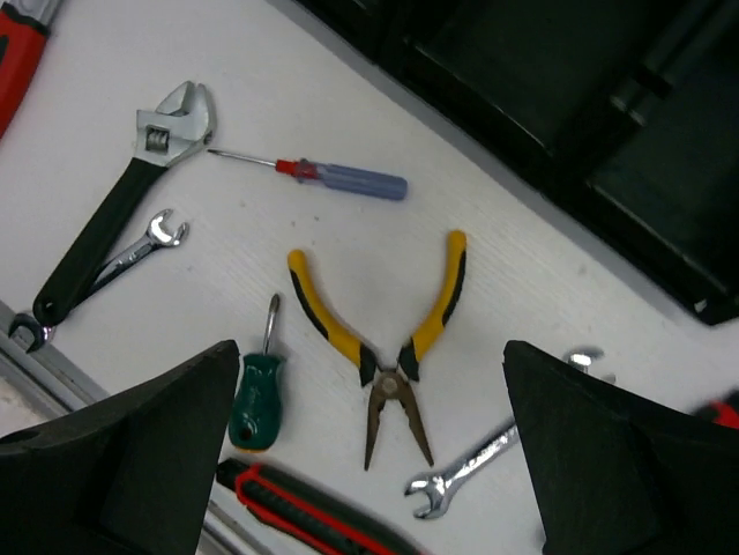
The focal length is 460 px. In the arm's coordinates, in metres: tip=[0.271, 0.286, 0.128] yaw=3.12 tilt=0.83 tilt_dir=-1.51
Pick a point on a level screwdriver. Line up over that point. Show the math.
Level screwdriver: at (352, 179)
Spot straight below the gripper: (391, 313)
Offset right in the image ≈ -0.022 m
Offset up in the image ≈ 0.084 m
Image right, in the arm's axes = (cos(yaw), sin(yaw)) = (cos(3.12), sin(3.12)) = (-1.000, 0.022)
Image up, in the arm's axes = (-sin(yaw), cos(yaw)) = (-0.022, -1.000)
Move = offset right × image right + offset up × image up = -0.022 × (-1.000, 0.022) + 0.084 × (-0.022, -1.000) = (0.020, -0.084) m
New position = tip + move = (0.271, 0.286) + (0.020, -0.084) = (0.291, 0.202) m
Distance to move = √(0.020² + (-0.084)²) = 0.086 m
Lined up before moving (within 0.02 m)? 0.086 ≥ 0.02, so no
